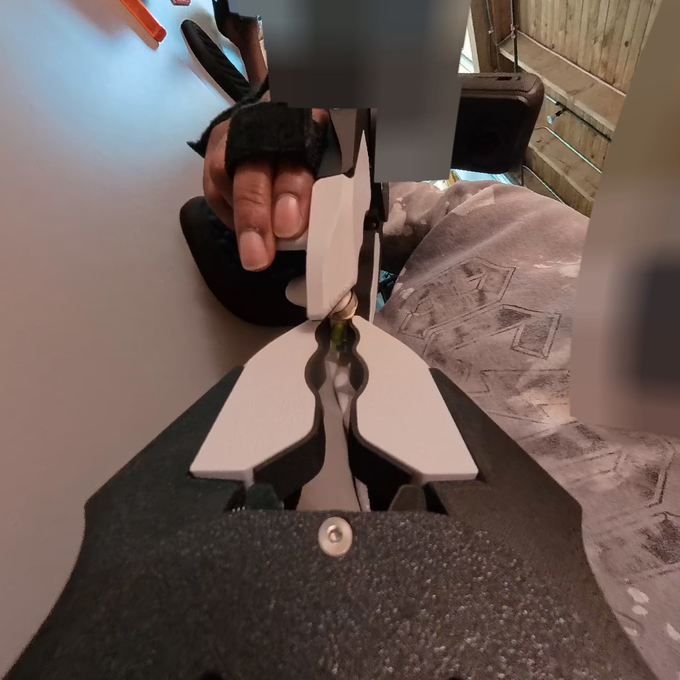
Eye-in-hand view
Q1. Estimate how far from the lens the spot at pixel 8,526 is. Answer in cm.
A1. 9.2cm.

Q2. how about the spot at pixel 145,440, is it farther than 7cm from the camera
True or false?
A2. True.

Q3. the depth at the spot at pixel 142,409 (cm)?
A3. 14.2cm.

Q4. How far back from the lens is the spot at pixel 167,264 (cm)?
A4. 20.0cm.

